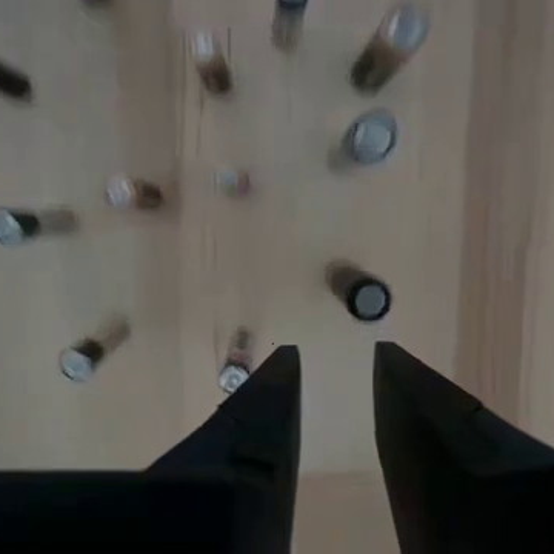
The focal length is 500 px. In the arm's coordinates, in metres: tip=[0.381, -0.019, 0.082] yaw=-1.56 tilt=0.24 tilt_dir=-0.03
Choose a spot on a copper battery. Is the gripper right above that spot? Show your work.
Copper battery: pixel (402, 31)
Where the gripper would land: (302, 302)
Gap right in the image ≈ 0.024 m
Gap up in the image ≈ 0.084 m
Image right, in the arm's axes = (cos(yaw), sin(yaw)) = (cos(-1.56), sin(-1.56)) = (0.011, -1.000)
Image up, in the arm's axes = (-sin(yaw), cos(yaw)) = (1.000, 0.011)
Move = gap right × image right + gap up × image up = 0.024 × (0.011, -1.000) + 0.084 × (1.000, 0.011) = (0.084, -0.023) m
New position = tip + move = (0.381, -0.019) + (0.084, -0.023) = (0.465, -0.042) m
Length of the move = √(0.084² + (-0.023)²) = 0.087 m
Lined up (within 0.02 m)? 0.087 ≥ 0.02, so no
